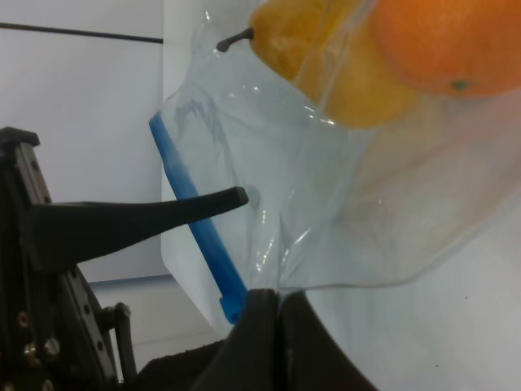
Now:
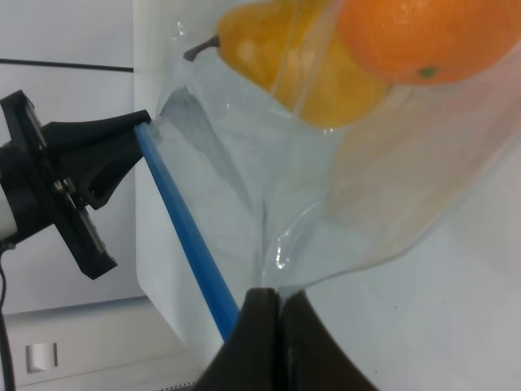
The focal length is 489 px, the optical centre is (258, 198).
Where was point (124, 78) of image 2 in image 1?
[153, 50]
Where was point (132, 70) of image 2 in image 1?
[161, 41]
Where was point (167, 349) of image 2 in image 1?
[188, 329]
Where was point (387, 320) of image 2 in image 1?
[456, 315]
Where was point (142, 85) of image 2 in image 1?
[171, 59]
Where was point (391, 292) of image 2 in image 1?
[463, 284]
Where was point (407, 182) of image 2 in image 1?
[492, 160]
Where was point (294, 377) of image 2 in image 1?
on the gripper
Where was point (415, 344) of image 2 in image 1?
[491, 343]
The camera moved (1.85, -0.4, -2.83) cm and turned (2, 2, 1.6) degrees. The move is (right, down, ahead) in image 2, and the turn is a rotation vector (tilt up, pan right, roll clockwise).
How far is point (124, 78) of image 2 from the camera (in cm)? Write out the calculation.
Match in image 1: (153, 50)
Lens distortion: small
Without the rotation = (153, 50) rotated by (-2, -2, -1.6) degrees = (132, 71)
Shift in x = 132 - 124 = 8 px, too small to triangulate
Depth by eye: about 75.8 cm
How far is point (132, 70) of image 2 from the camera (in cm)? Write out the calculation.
Match in image 1: (161, 41)
Lens distortion: small
Without the rotation = (161, 41) rotated by (-2, -2, -1.6) degrees = (140, 61)
Shift in y = 61 - 70 = -9 px, too small to triangulate
Depth by eye: about 75.7 cm
